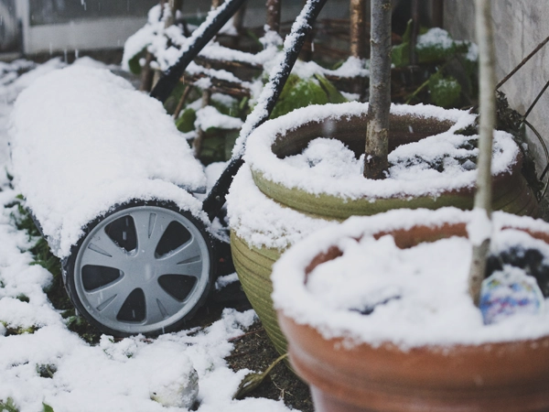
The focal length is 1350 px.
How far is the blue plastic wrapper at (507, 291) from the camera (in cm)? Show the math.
Edges: (479, 307), (542, 293)
Physical span ≈ 6.5 cm
Span in the image = √((542 - 479)² + (307 - 293)²) = 65 px
Distance from the camera = focal length · physical span / span in the image = 1350 · 6.5 / 65 = 135.0 cm
